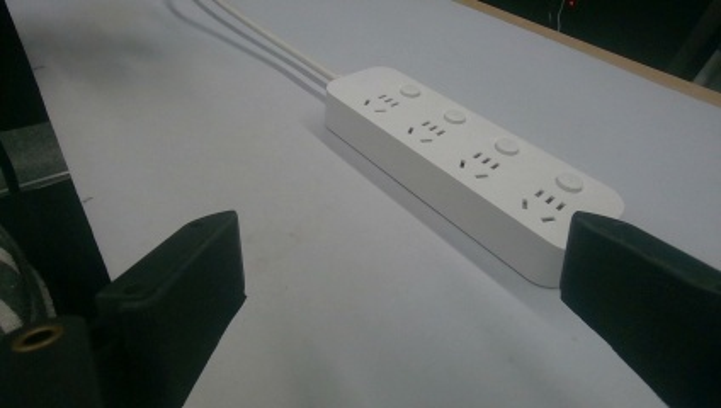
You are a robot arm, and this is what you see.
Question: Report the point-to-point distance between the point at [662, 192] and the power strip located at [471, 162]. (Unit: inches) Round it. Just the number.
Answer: 6

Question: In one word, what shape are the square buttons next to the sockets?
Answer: Round

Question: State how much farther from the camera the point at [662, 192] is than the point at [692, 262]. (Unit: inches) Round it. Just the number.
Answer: 8

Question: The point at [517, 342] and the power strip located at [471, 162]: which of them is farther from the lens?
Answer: power strip located at [471, 162]

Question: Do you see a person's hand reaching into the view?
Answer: No, there is no hand in view.

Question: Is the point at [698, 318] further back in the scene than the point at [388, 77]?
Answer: No

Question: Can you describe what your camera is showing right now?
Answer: A white power strip with a row of sockets and round buttons lies at an angle on a pale surface, with its cable running off towards the top of the view. My two dark gripper fingers reach in from the lower left and lower right. The background in the top right corner is dark.

